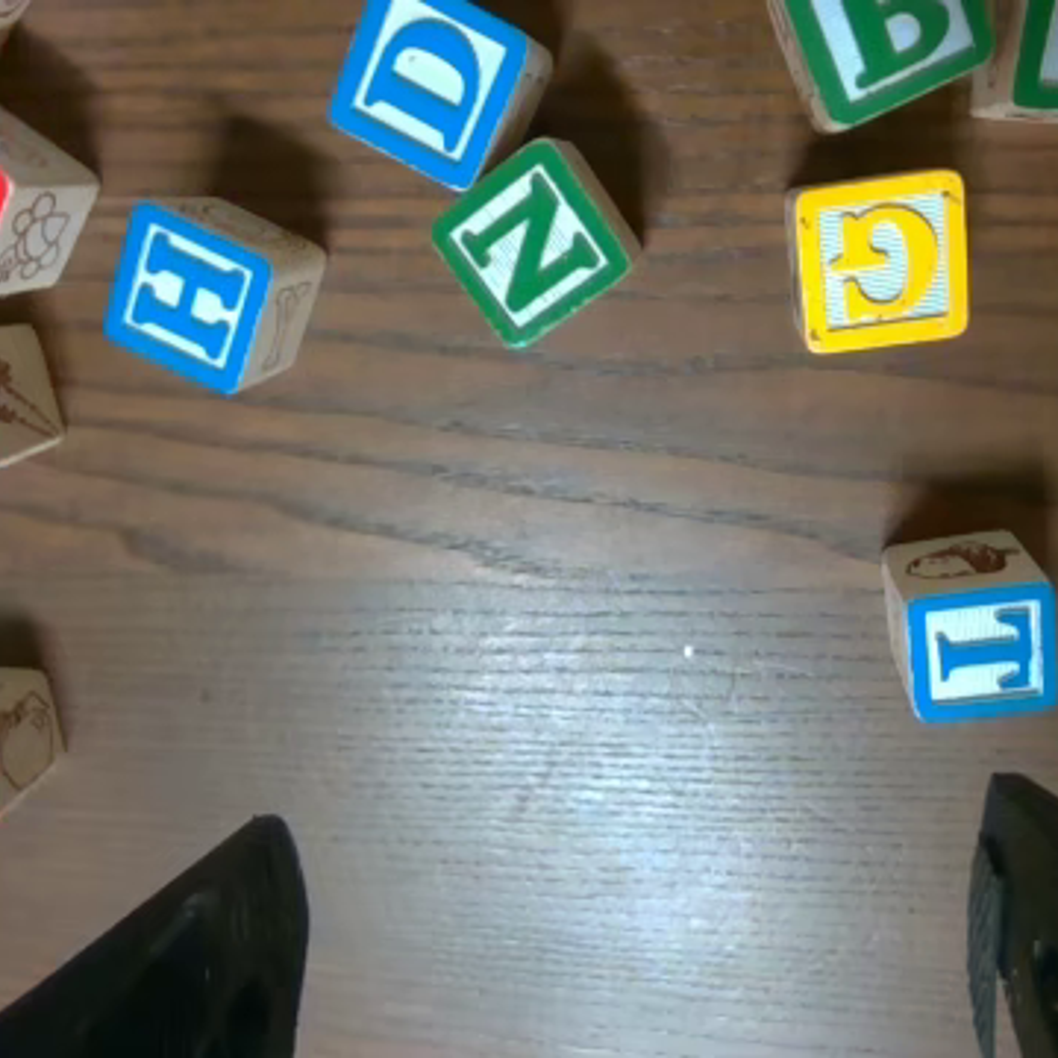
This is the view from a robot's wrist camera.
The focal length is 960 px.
Looking through the camera, which side of the blue block seen at (192, 277) does the yellow block seen at (877, 236) sit on, right or left?
=> right
Keeping the blue block seen at (192, 277) visible while masking the yellow block seen at (877, 236), from which side of the image should a card slide in: left or right?
=> right
